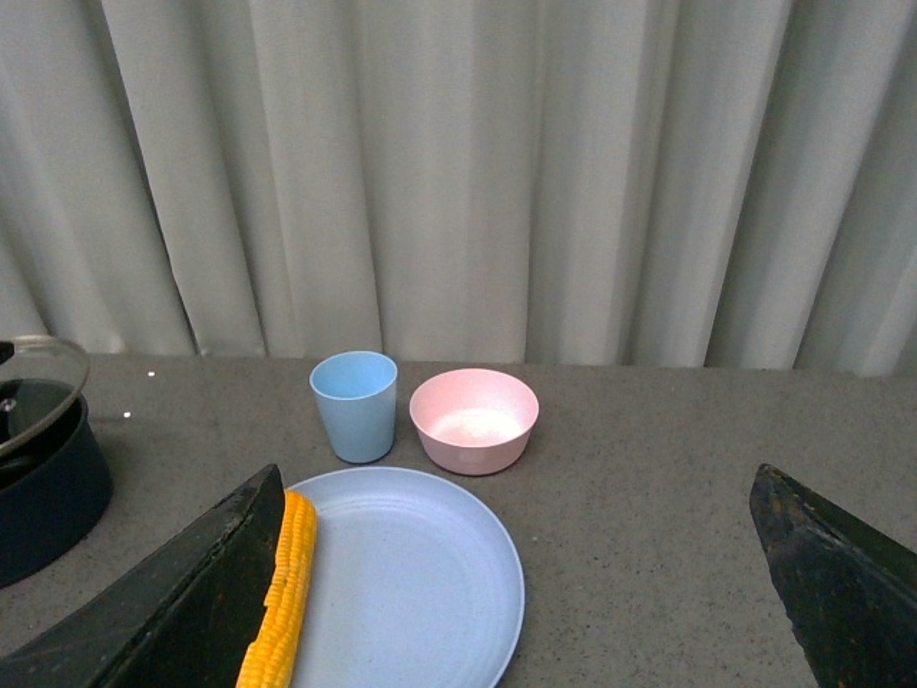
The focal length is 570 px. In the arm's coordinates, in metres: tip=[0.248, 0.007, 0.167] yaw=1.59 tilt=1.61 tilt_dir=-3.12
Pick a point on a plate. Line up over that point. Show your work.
Plate: pixel (417, 575)
Spot straight below the gripper: below the picture
Gap right in the picture ~ -0.048 m
Gap up in the picture ~ 0.215 m
Picture right, in the arm's axes = (cos(yaw), sin(yaw)) = (cos(1.59), sin(1.59)) = (-0.019, 1.000)
Picture up, in the arm's axes = (-sin(yaw), cos(yaw)) = (-1.000, -0.019)
Move = gap right * picture right + gap up * picture up = -0.048 * (-0.019, 1.000) + 0.215 * (-1.000, -0.019) = (-0.214, -0.052) m
Target = tip + move = (0.248, 0.007) + (-0.214, -0.052) = (0.034, -0.045) m
Distance to move = sqrt((-0.214)**2 + (-0.052)**2) = 0.220 m
Lined up already (within 0.02 m)? 0.220 >= 0.02, so no
